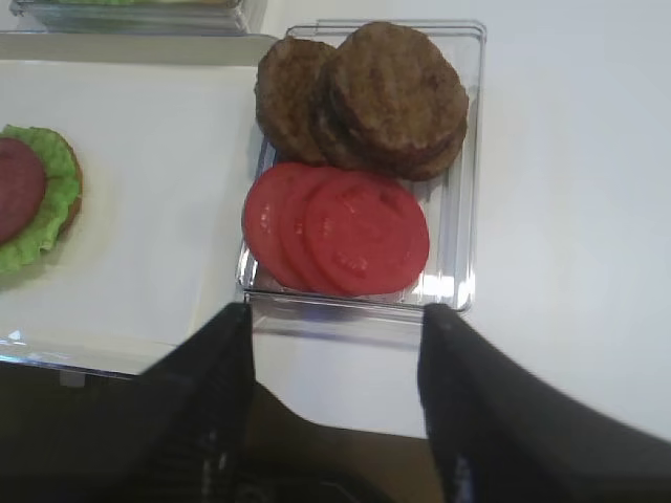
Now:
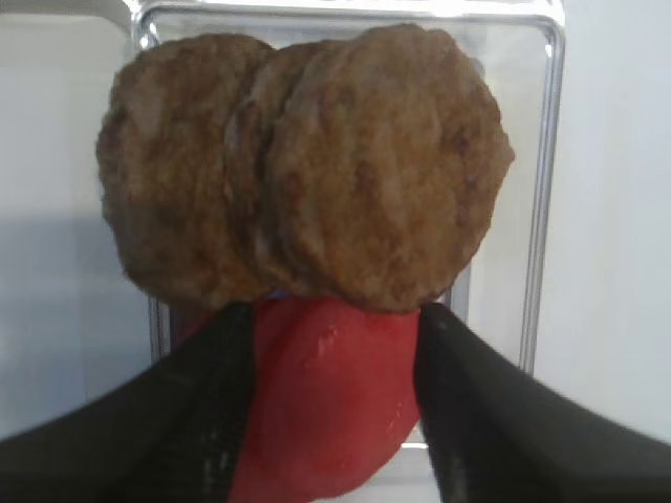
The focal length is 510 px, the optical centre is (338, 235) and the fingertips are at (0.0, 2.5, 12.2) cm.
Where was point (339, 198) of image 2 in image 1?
[360, 75]
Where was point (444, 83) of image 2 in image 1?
[421, 51]
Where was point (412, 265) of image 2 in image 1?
[400, 126]
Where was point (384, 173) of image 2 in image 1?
[386, 78]
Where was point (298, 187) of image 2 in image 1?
[339, 62]
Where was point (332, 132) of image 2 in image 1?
[359, 49]
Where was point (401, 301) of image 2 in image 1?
[392, 140]
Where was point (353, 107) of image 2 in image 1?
[370, 43]
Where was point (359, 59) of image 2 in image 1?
[373, 25]
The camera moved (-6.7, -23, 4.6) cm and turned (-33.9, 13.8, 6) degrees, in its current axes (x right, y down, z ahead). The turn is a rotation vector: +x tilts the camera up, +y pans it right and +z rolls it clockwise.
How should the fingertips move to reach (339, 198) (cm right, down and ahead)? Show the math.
Same point in image 1: (360, 75)
Lens distortion: small
With the camera's turn undone = (360, 75) rotated by (33.9, -13.8, -6) degrees = (160, -412)
Shift in y = -412 − 198 = -610 px
Pixels from centre = -412 − 235 = -647 px
Depth = (focal length × move down − pixels from centre × move ahead) / shift = (510 × (-23) − (-647) × 4.6) / (-610) = (-11730 − (-2976.2)) / (-610) = -8753.8 / (-610) = 14.4 cm
Right of the camera = (x − centre x) × depth / focal length = (339 − 338) × 14.4 / 510 = 0.0 cm
Down from the camera = (y − centre y) × depth / focal length = (198 − 235) × 14.4 / 510 = -1.0 cm
Offset = (right, down, depth) − fingertips = (0.0, -1.0, 14.4) − (0.0, 2.5, 12.2) = (0.0, -3.5, 2.2) cm
Between the fingers? no
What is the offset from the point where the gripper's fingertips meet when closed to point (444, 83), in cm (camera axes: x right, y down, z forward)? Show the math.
Same point in image 1: (421, 51)
Lens distortion: small
With the camera's turn undone = (421, 51) rotated by (33.9, -13.8, -6) degrees = (251, -463)
Shift in y = -463 − 83 = -546 px
Pixels from centre = -463 − 235 = -698 px
Depth = (focal length × move down − pixels from centre × move ahead) / shift = (510 × (-23) − (-698) × 4.6) / (-546) = (-11730 − (-3210.8)) / (-546) = -8519.2 / (-546) = 15.6 cm
Right of the camera = (x − centre x) × depth / focal length = (444 − 338) × 15.6 / 510 = 3.2 cm
Down from the camera = (y − centre y) × depth / focal length = (83 − 235) × 15.6 / 510 = -4.6 cm
Offset = (right, down, depth) − fingertips = (3.2, -4.6, 15.6) − (0.0, 2.5, 12.2) = (3.2, -7.1, 3.4) cm
Between the fingers? no
